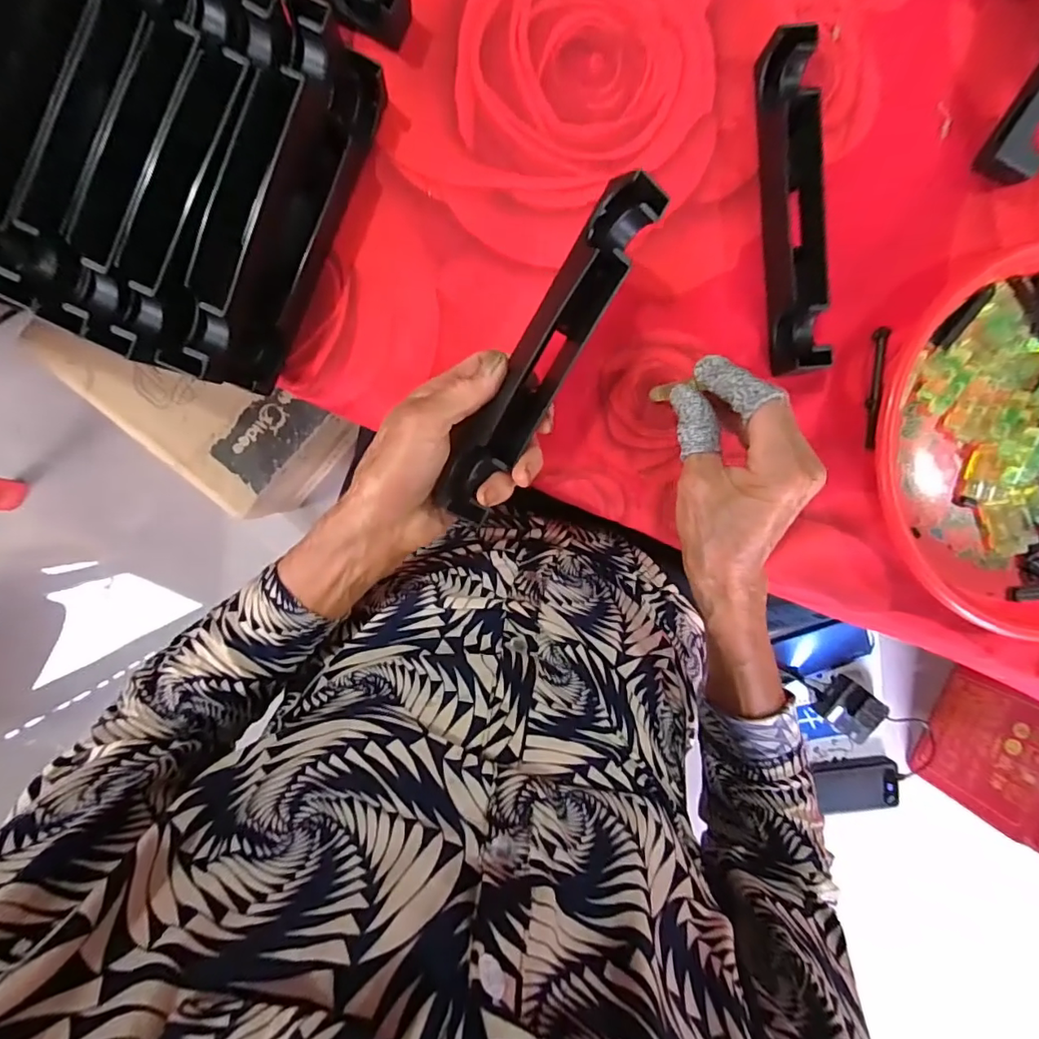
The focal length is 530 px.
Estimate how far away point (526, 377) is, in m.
0.272
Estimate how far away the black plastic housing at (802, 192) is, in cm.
32.9
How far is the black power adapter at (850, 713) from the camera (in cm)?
80.1
